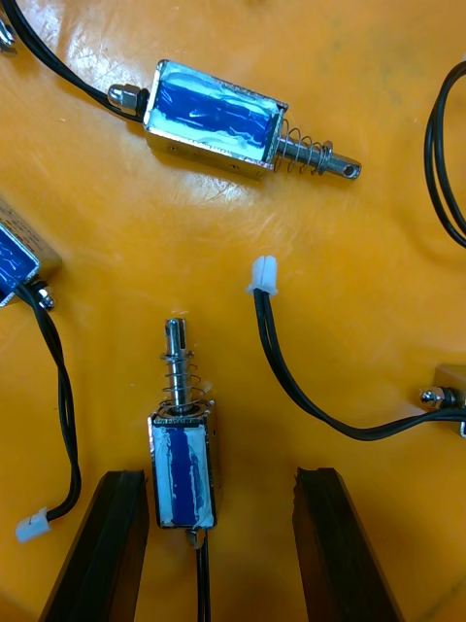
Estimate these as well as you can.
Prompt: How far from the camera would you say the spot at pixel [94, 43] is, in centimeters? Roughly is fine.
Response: approx. 9 centimeters

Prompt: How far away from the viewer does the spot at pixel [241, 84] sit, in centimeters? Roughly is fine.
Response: approx. 10 centimeters

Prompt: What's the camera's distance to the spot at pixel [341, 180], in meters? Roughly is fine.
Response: approx. 0.10 meters

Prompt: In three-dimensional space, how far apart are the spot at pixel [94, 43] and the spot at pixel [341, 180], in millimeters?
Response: approx. 71 millimeters

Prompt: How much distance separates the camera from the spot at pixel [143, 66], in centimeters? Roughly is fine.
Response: approx. 10 centimeters

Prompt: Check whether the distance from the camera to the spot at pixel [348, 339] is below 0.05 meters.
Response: no

